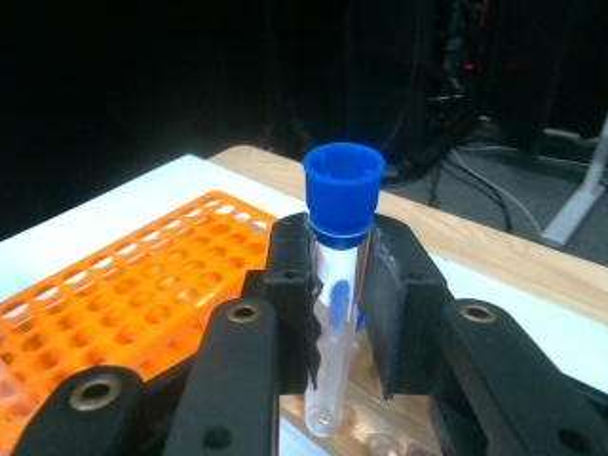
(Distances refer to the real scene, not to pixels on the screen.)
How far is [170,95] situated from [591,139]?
1821 millimetres

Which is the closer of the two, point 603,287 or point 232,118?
point 603,287

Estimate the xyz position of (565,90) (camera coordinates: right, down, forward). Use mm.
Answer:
(1157, -611, 1838)

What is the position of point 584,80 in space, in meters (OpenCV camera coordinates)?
(1.197, -0.630, 1.774)

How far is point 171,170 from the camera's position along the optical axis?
565mm

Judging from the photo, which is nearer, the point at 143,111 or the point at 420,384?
the point at 420,384

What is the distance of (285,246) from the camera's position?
0.084 m

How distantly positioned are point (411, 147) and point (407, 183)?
166 mm

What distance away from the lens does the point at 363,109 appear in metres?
1.517

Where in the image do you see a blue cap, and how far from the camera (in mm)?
[344,194], 73 mm

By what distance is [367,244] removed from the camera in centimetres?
8.5

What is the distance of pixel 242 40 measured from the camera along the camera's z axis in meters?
1.470

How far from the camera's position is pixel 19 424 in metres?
0.221

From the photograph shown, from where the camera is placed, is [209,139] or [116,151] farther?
[209,139]

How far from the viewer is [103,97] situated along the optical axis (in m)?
1.130

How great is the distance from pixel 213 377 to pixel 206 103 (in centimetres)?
150.1

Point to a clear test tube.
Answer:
[335,322]

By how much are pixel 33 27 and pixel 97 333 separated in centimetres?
97.6

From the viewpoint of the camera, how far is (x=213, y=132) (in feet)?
4.949
